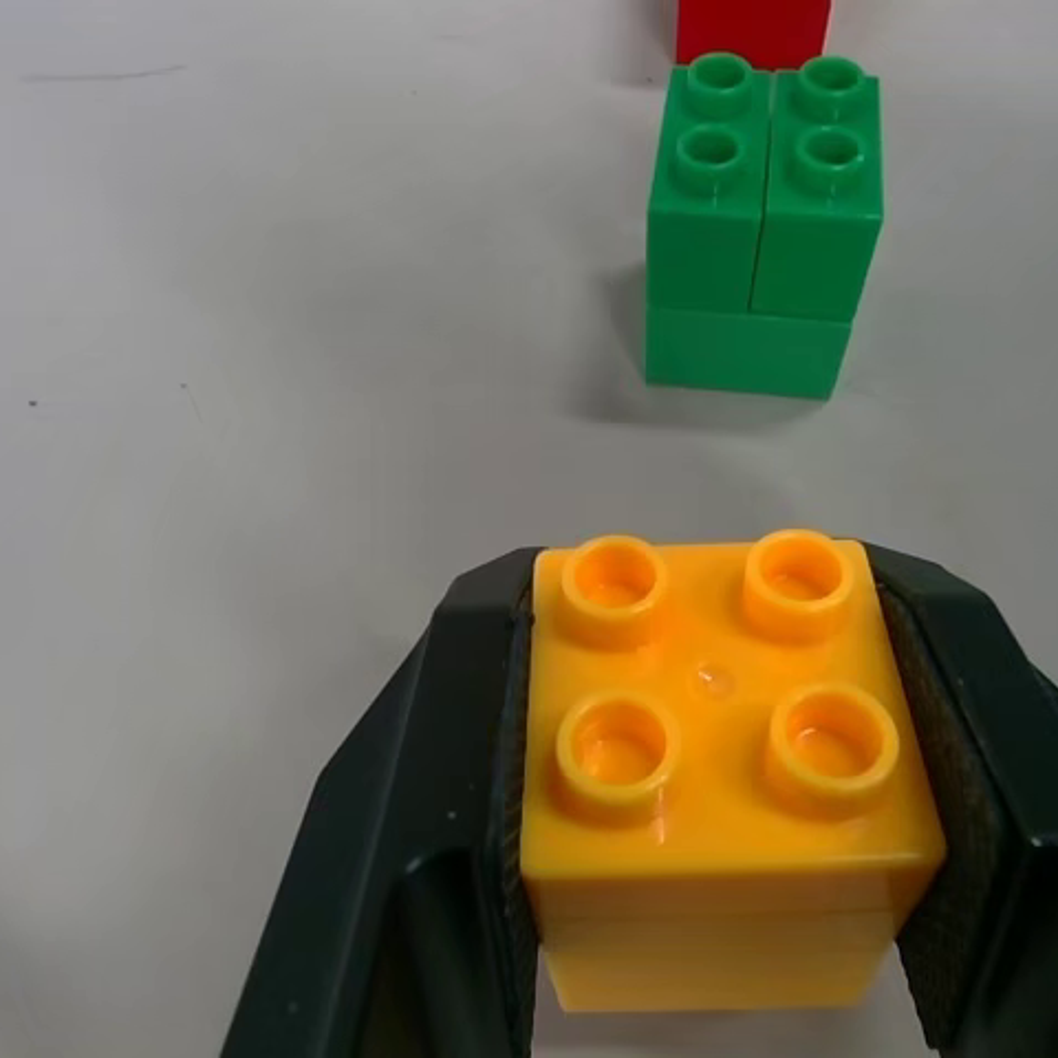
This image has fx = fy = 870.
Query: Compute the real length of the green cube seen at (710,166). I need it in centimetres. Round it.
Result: 4 centimeters
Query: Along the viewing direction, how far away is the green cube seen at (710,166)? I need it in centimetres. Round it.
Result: 12 centimeters
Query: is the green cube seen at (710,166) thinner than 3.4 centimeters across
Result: Yep
